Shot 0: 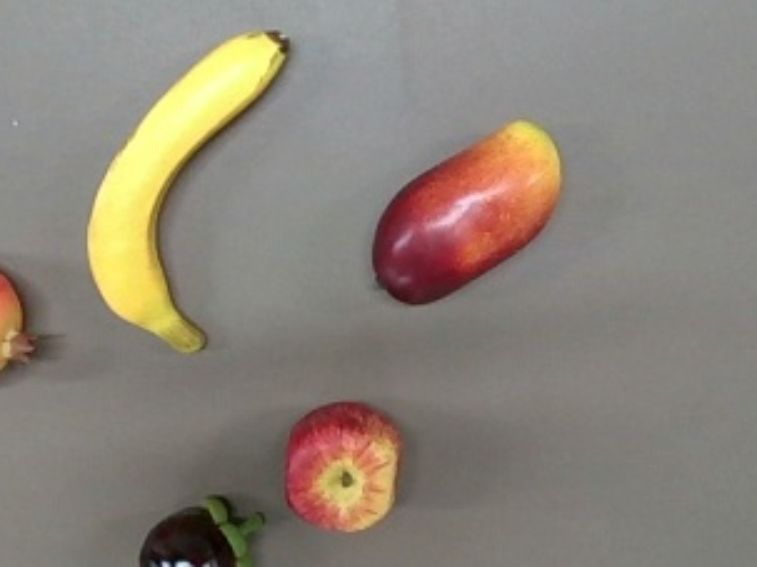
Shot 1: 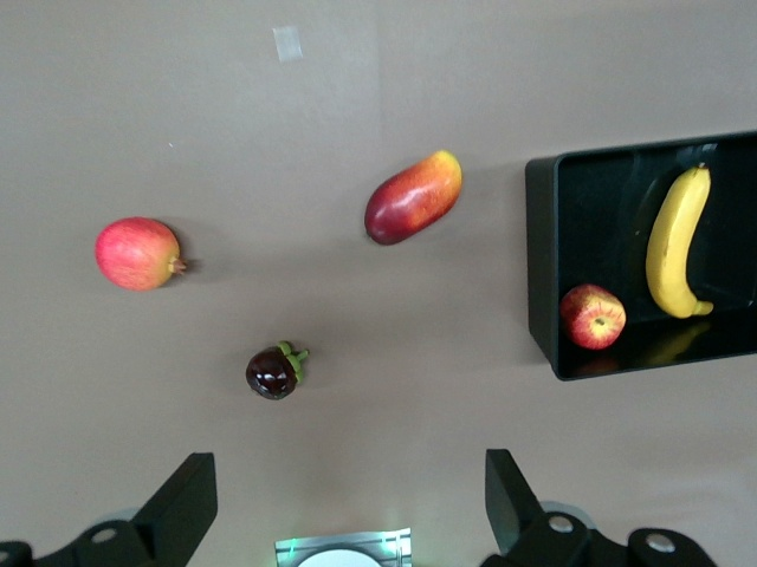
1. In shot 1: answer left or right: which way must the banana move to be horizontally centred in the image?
left
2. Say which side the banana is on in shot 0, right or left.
left
